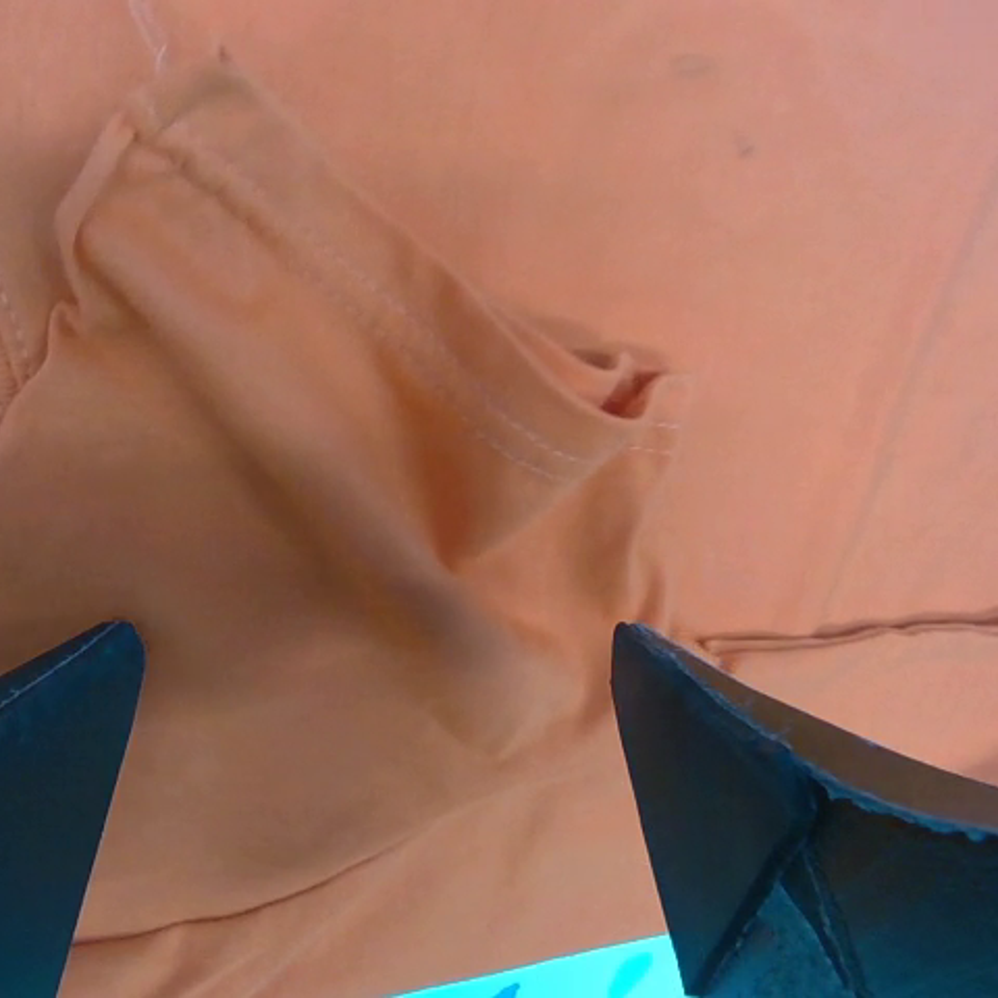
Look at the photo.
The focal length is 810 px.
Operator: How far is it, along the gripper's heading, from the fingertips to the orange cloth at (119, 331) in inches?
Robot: Close to 1.4 inches.
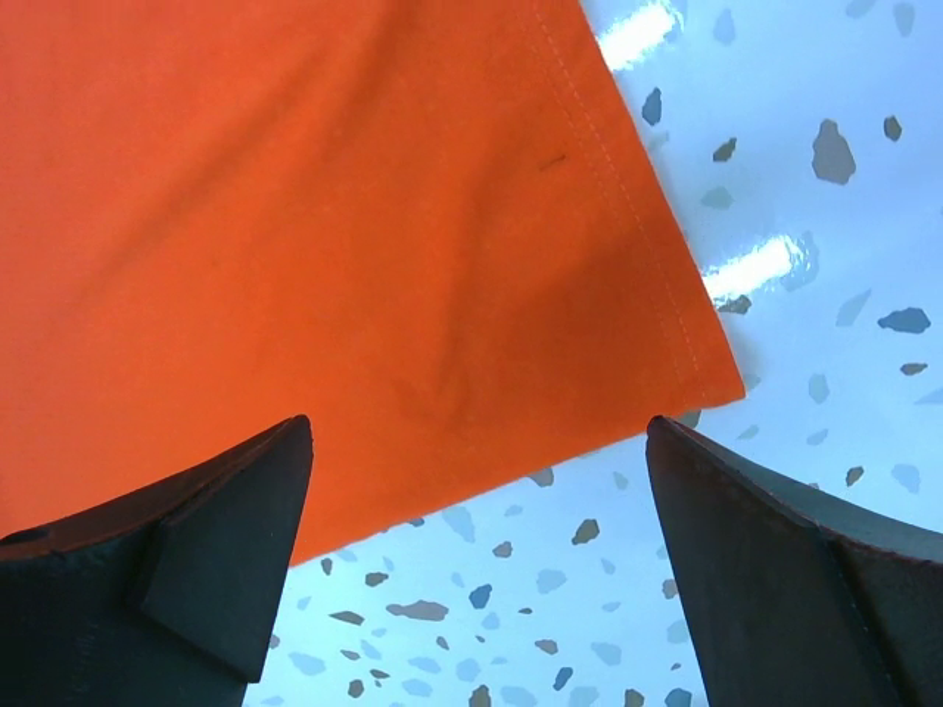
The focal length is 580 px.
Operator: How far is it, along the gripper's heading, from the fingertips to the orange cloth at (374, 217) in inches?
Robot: Close to 3.9 inches.
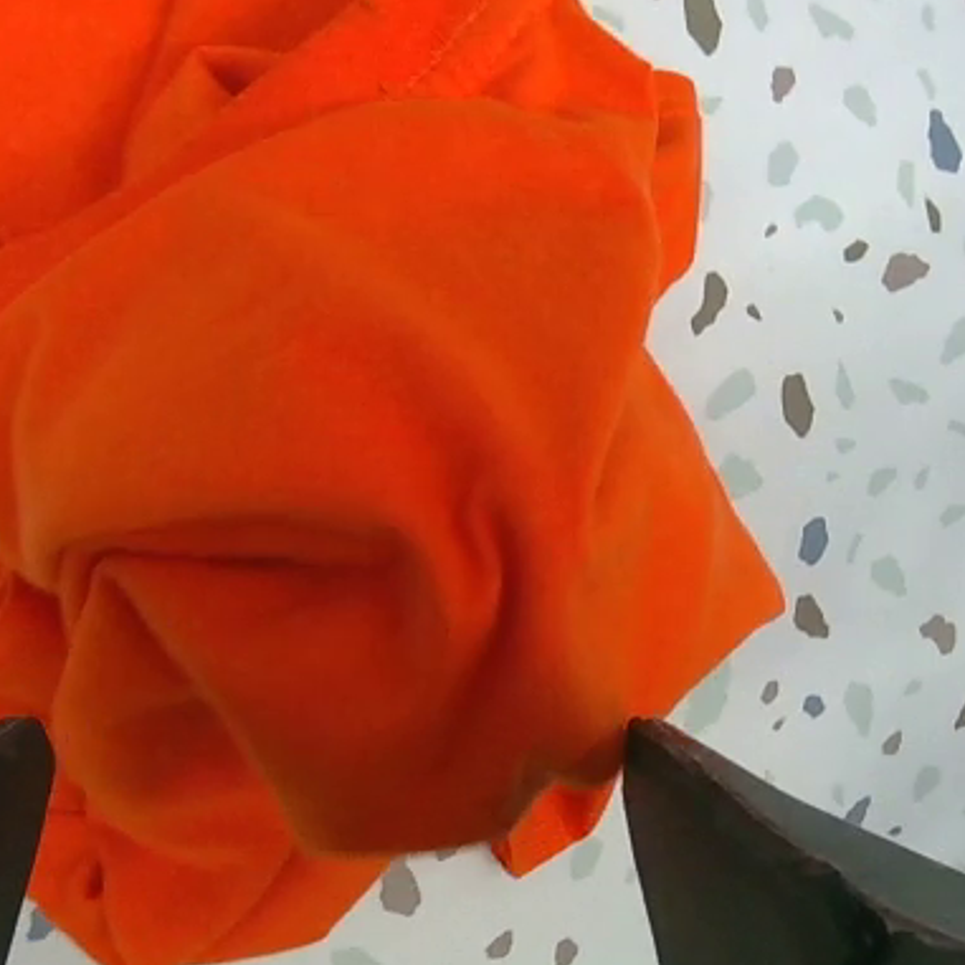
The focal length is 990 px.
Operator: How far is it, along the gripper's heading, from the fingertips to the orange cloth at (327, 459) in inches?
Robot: Close to 1.2 inches.
